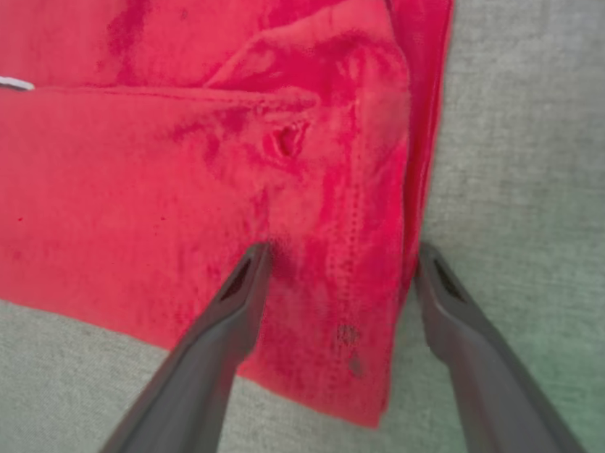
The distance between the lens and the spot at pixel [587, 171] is 8 centimetres.
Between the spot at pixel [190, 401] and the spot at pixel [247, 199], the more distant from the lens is the spot at pixel [247, 199].
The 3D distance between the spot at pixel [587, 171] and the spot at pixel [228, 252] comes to 10 centimetres.
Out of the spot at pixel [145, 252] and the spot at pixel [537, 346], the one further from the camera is the spot at pixel [145, 252].
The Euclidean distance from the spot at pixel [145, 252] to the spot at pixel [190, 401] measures 7 centimetres.
